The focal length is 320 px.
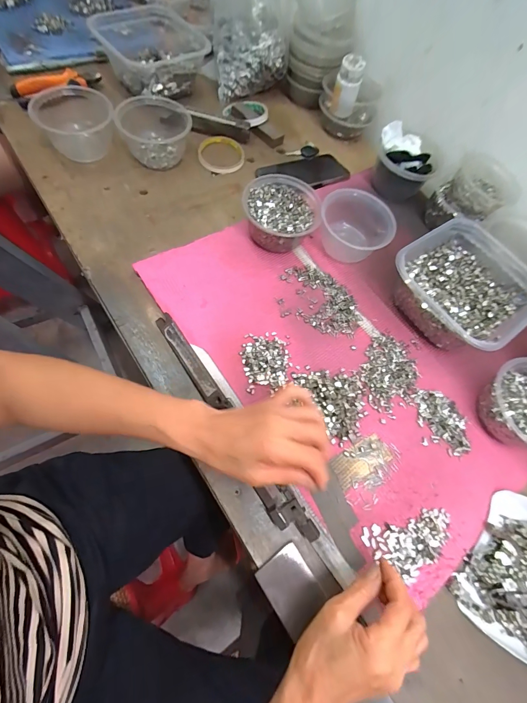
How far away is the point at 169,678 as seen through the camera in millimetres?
426

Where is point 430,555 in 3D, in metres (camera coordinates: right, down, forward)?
(0.180, 0.219, 0.347)

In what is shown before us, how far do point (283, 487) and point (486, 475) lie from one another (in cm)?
25.6

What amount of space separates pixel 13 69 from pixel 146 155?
32.8 cm

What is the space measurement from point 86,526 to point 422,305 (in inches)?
21.74

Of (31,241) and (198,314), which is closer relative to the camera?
(198,314)

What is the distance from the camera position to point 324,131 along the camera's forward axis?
0.65m

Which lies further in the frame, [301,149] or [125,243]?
[301,149]

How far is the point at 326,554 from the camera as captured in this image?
340 millimetres

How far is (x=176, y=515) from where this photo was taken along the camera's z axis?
542 mm

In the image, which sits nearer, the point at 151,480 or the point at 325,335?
the point at 325,335

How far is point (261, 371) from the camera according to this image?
411 mm

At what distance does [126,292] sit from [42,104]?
1.305 ft

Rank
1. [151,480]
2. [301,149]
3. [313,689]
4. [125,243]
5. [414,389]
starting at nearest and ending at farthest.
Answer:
1. [313,689]
2. [414,389]
3. [125,243]
4. [151,480]
5. [301,149]

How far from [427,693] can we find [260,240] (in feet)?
1.79

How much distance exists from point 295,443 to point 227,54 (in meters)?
0.74

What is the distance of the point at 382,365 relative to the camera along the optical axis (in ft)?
1.43

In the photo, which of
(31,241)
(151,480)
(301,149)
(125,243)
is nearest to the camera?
(125,243)

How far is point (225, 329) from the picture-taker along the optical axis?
427 mm

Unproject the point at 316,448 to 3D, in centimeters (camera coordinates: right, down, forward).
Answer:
(4.9, 9.0, 30.0)

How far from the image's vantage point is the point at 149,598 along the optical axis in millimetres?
641

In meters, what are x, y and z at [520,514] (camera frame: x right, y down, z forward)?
(0.299, 0.190, 0.377)

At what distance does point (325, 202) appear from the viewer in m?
0.47
